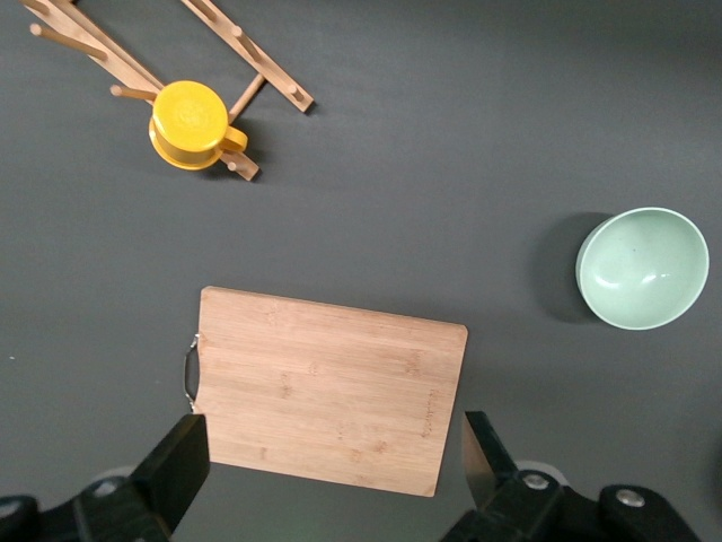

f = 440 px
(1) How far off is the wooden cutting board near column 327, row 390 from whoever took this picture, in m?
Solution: 0.555 m
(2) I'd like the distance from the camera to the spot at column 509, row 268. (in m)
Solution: 0.527 m
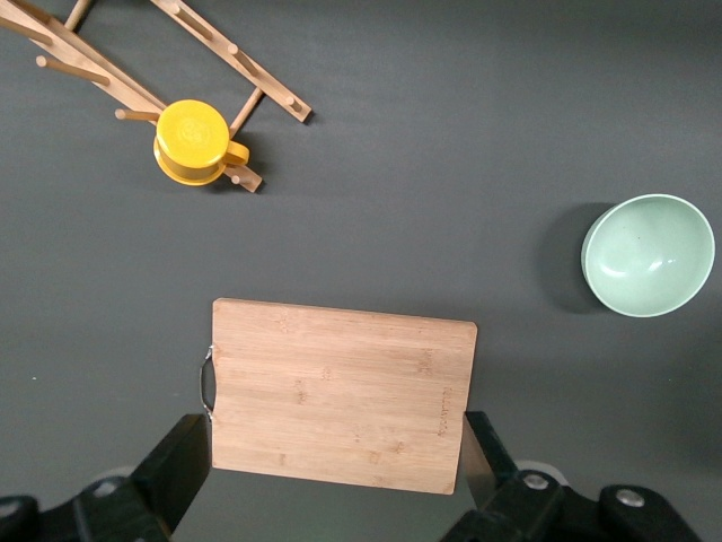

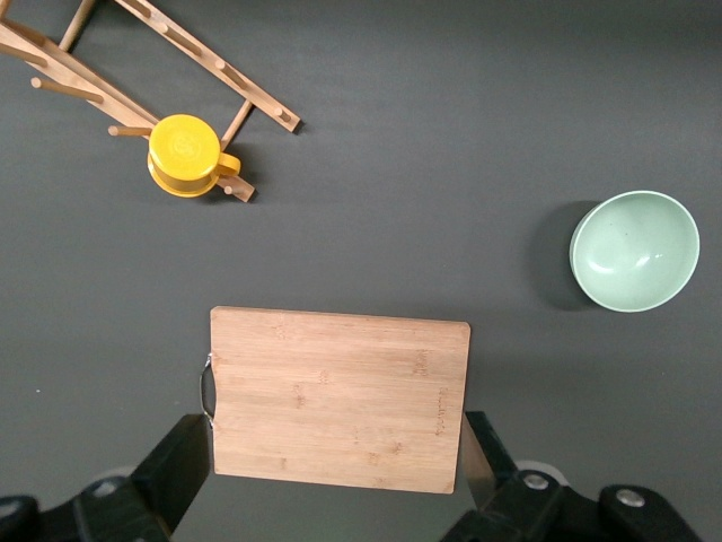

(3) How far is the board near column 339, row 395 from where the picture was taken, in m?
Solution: 0.570 m
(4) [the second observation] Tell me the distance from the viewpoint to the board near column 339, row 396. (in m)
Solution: 0.563 m
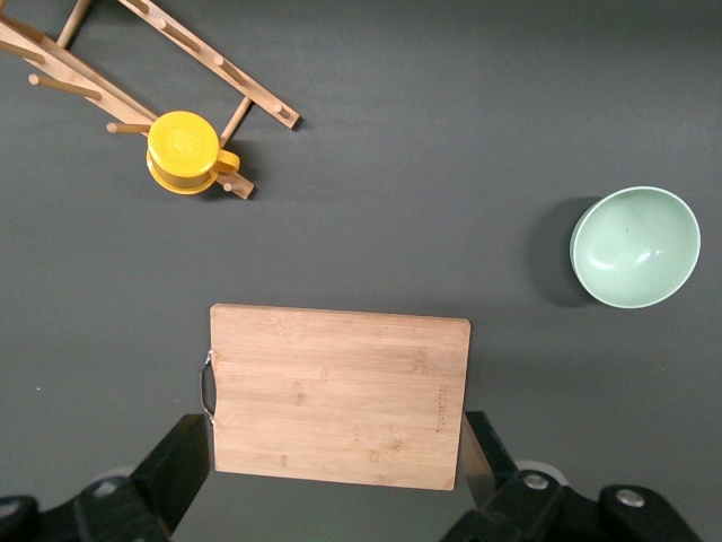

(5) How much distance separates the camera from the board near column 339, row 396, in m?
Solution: 0.571 m
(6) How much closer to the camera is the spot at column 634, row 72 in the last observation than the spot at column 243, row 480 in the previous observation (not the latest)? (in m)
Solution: 0.124 m
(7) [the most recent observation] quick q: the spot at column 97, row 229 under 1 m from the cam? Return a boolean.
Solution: true
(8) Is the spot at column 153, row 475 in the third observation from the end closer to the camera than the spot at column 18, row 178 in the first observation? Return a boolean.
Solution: true
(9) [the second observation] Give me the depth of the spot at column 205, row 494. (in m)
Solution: 0.617 m
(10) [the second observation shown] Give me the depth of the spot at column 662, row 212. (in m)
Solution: 0.484 m
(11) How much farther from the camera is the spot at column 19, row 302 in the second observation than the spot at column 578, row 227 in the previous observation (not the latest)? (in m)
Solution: 0.086 m
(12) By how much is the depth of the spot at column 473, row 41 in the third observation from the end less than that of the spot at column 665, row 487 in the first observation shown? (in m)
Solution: 0.086 m
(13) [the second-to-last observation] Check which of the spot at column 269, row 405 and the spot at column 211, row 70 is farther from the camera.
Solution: the spot at column 269, row 405
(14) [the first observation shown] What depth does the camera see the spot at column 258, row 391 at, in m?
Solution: 0.561 m
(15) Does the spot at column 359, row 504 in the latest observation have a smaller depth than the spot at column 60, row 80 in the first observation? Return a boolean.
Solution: false
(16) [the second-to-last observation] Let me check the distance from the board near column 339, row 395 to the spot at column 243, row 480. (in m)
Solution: 0.197 m
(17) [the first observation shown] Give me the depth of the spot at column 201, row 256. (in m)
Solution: 0.543 m
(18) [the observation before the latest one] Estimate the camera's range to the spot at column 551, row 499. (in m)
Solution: 0.098 m
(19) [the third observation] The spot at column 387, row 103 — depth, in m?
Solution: 0.514 m
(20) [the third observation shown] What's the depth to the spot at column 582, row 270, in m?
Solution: 0.516 m
